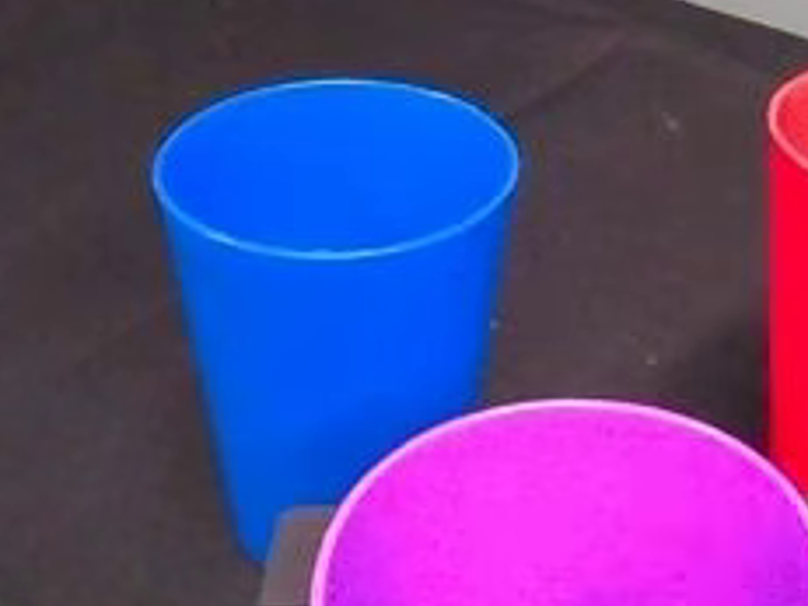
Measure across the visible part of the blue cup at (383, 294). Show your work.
Real size ≈ 5.4 cm
Edge pixels: (192, 339), (499, 267)
Size in pixels = √((499 - 192)² + (339 - 267)²) = 315 px
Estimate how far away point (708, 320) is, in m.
0.34
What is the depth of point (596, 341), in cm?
33.4
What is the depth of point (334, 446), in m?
0.24
